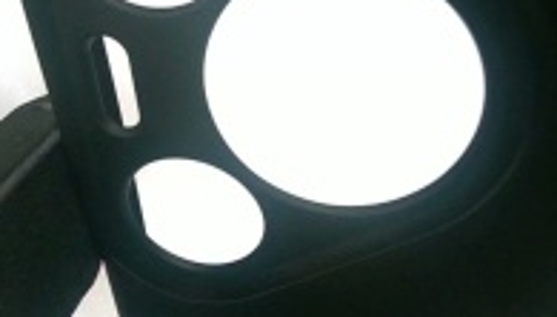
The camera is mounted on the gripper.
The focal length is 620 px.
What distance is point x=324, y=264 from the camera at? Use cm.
8.2 centimetres

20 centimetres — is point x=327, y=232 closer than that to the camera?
Yep

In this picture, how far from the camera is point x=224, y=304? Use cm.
8.9 centimetres

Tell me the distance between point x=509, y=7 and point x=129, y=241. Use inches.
2.3 inches

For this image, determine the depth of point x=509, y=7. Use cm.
6.3 centimetres

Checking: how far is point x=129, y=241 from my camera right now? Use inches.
3.4 inches

